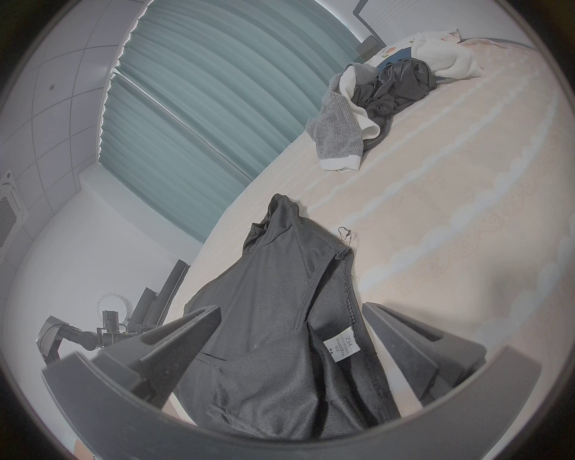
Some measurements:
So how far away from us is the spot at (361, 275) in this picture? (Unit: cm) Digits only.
12.5
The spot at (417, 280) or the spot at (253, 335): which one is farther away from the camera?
spot at (253, 335)
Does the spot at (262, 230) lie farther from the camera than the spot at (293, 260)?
yes
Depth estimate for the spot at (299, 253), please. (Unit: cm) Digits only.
20.4
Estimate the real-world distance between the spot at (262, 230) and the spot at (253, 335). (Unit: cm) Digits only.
20.8
